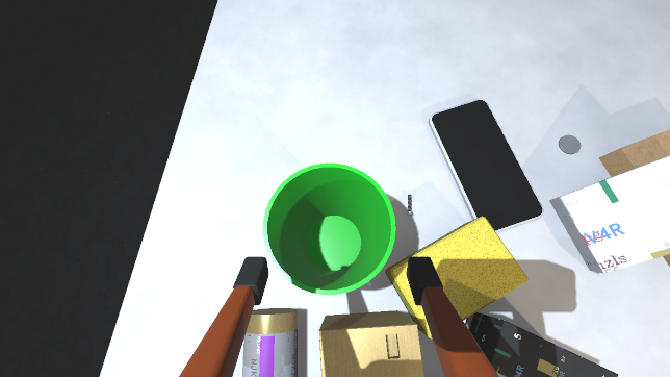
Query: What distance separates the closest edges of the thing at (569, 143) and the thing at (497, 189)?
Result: Around 53 millimeters
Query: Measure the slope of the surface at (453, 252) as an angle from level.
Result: Around 0 deg
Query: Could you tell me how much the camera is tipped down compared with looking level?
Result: Around 73 deg
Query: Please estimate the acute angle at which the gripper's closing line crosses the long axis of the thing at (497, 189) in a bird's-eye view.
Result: Around 72 deg
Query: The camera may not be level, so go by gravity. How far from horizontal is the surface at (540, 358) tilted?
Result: Around 0 deg
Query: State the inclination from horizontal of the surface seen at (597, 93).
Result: Around 0 deg
